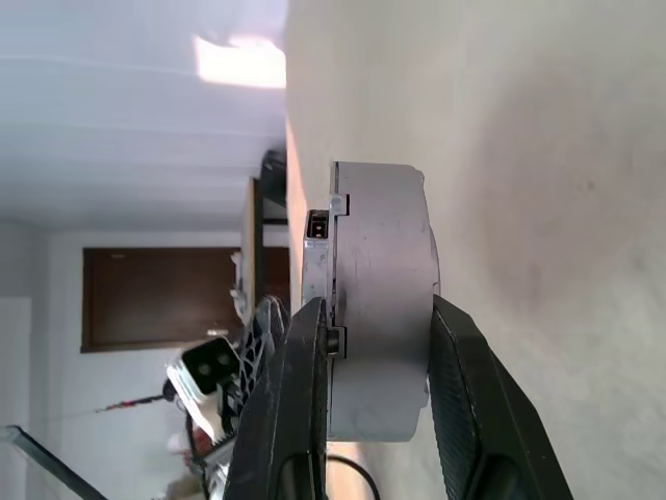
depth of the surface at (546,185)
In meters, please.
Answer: It's 0.157 m away.
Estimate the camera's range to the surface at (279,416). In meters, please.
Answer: 0.064 m or so.
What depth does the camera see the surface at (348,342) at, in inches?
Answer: The surface at (348,342) sits about 3.7 in away.
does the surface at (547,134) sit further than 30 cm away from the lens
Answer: No.
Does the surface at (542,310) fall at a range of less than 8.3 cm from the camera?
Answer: No.
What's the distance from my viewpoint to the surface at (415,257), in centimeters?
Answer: It's 9.7 cm away.
